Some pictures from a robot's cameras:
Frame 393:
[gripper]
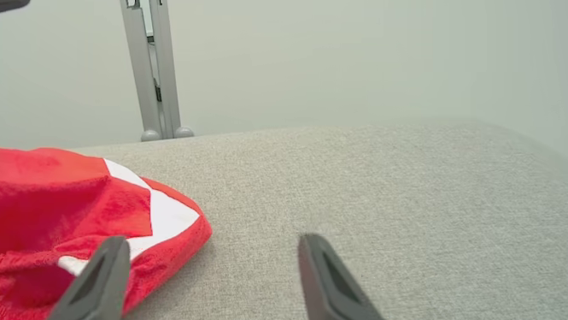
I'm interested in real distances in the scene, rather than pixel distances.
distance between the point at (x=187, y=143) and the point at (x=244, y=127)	410 mm
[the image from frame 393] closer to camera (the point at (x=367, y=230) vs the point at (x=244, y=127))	the point at (x=367, y=230)
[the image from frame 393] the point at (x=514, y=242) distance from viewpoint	319 mm
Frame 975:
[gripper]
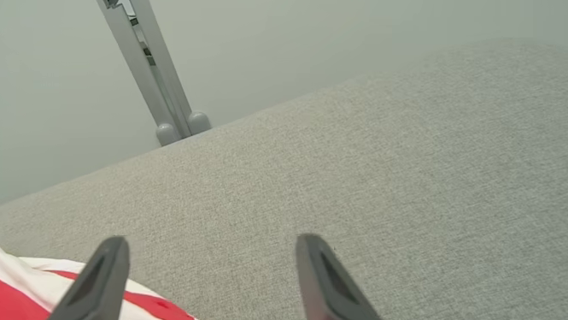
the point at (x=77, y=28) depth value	708 mm
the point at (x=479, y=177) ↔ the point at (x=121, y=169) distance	339 mm
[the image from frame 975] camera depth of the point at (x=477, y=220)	282 mm
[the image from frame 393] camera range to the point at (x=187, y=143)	473 mm
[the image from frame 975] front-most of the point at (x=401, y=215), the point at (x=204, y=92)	the point at (x=401, y=215)
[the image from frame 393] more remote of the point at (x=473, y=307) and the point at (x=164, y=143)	the point at (x=164, y=143)
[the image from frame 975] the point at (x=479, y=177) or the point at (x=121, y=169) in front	the point at (x=479, y=177)
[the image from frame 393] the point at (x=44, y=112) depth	775 mm
